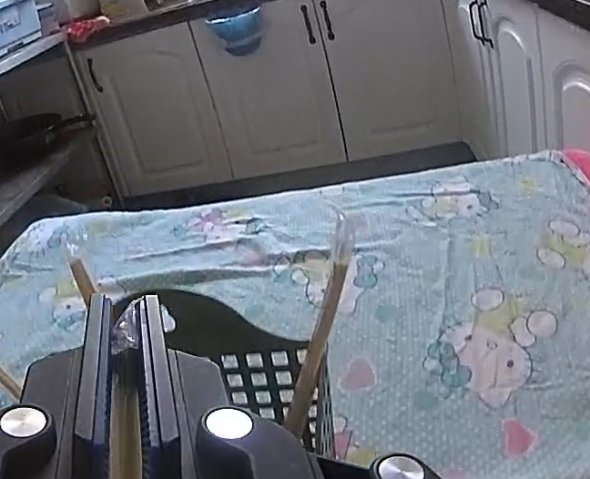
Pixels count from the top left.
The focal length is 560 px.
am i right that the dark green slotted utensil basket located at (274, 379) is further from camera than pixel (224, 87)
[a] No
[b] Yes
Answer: a
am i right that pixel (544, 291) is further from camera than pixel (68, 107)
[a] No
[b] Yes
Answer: a
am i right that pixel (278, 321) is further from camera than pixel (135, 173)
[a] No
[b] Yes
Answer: a
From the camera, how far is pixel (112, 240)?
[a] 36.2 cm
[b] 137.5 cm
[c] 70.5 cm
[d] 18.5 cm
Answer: c
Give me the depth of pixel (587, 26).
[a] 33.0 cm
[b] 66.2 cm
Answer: b
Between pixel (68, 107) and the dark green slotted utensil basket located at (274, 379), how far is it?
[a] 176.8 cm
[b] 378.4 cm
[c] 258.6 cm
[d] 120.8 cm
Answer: a
